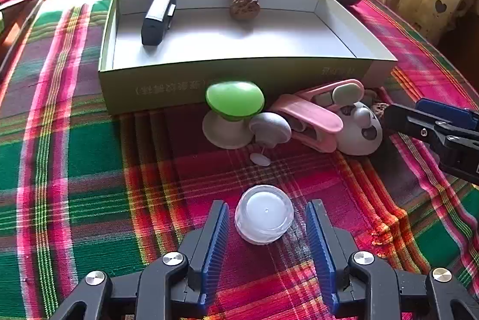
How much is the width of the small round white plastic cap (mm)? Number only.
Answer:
27
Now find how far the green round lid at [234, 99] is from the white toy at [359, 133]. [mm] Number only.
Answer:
87
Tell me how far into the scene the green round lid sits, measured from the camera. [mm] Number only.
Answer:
144
